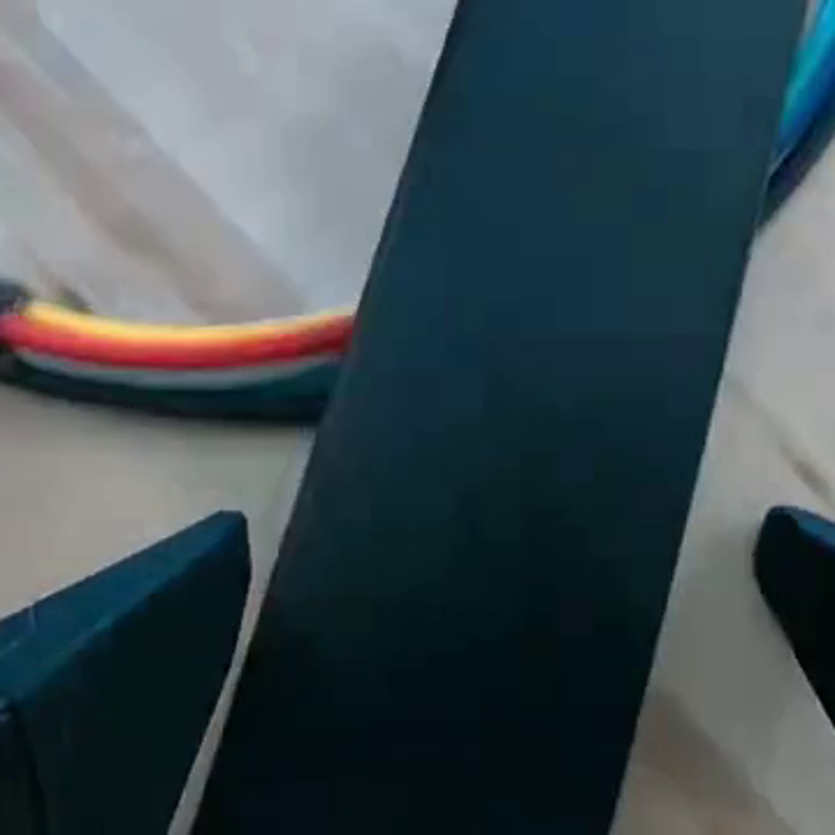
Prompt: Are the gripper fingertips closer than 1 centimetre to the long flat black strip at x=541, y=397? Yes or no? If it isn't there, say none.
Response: No

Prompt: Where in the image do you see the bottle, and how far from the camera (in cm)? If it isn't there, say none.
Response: none

